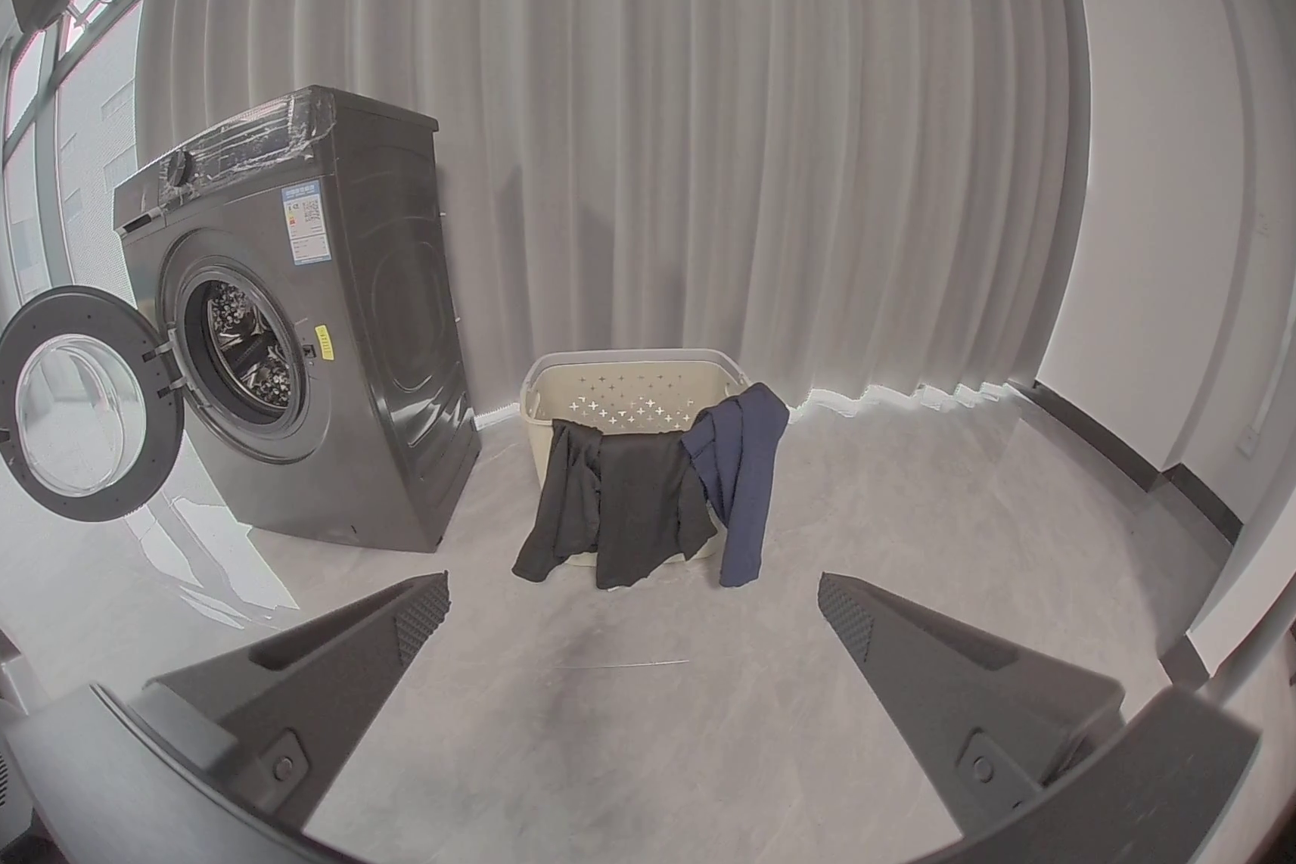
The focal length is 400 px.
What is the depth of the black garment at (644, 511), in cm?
62.0
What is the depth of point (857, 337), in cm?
117.9
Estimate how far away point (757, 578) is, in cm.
64.2
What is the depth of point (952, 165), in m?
0.91
